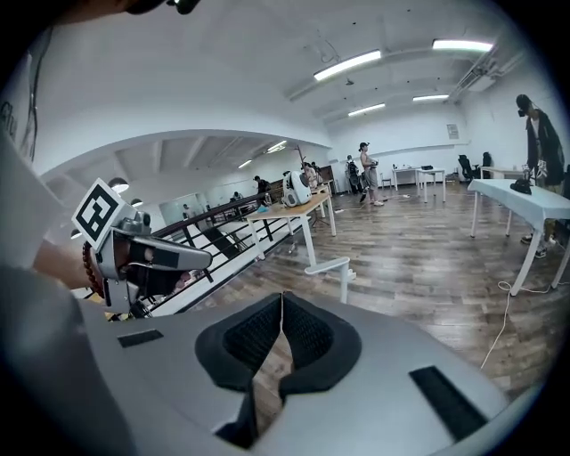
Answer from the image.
How far apart, point to point, are the point at (391, 314) and the wooden table at (289, 213)? Answer in a sentence.
The segment joining the point at (391, 314) and the wooden table at (289, 213) has a length of 4.4 ft.

How far apart, point to point, are the point at (327, 279) and the point at (386, 137)? Answer in a sentence.
The segment joining the point at (327, 279) and the point at (386, 137) has a length of 20.0 ft.

How far apart, point to point, are the point at (336, 147) and the point at (303, 103)? Answer in a sentence.
The segment joining the point at (336, 147) and the point at (303, 103) has a length of 8.4 ft.

How far apart, point to point, are the point at (273, 120) and the point at (390, 149)? Answer in a sentence.
The segment joining the point at (273, 120) and the point at (390, 149) has a length of 15.9 ft.

From where the camera sits, does the point at (336, 147) lie nearer than the wooden table at (289, 213)? Yes or no?
No.

For this photo, is the point at (327, 279) or the point at (303, 103) closer to the camera? Answer in a sentence.
Of the point at (327, 279) and the point at (303, 103), the lower depth value goes to the point at (327, 279).

Looking at this photo, what's the depth of the point at (386, 137)? Answer in a sentence.
In camera coordinates, the point at (386, 137) has a depth of 13.3 ft.

